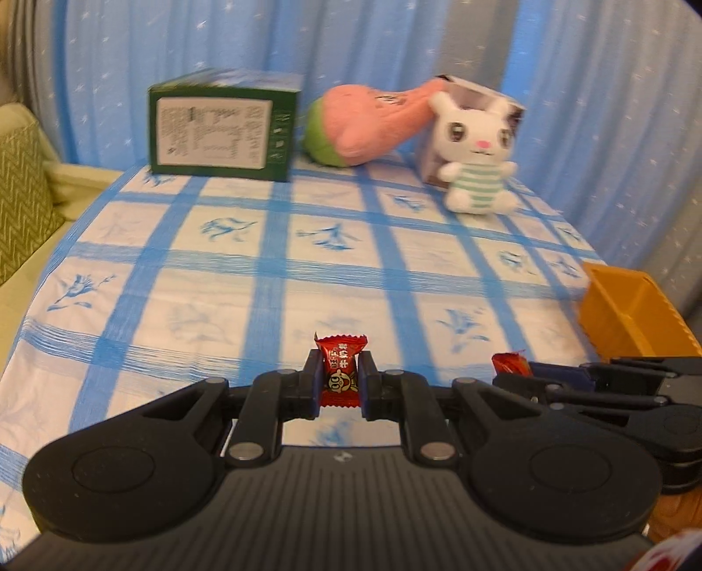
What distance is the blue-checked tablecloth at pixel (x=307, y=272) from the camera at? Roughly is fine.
The blue-checked tablecloth at pixel (x=307, y=272) sits 30 centimeters from the camera.
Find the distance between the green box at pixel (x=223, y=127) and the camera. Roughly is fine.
The distance from the camera to the green box at pixel (x=223, y=127) is 37 centimeters.
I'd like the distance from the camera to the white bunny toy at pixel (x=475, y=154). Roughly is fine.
The white bunny toy at pixel (x=475, y=154) is at a depth of 41 centimeters.
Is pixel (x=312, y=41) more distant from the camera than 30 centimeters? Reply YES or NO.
YES
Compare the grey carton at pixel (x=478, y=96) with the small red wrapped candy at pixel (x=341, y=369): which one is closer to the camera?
Of the grey carton at pixel (x=478, y=96) and the small red wrapped candy at pixel (x=341, y=369), the camera is closer to the small red wrapped candy.
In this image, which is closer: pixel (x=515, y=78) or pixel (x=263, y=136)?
Between pixel (x=263, y=136) and pixel (x=515, y=78), the nearer to the camera turns out to be pixel (x=263, y=136).
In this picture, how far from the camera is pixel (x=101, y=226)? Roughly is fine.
In this image, the depth of pixel (x=101, y=226) is roughly 29 centimeters.
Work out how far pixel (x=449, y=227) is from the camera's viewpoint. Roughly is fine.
The depth of pixel (x=449, y=227) is 42 centimeters.
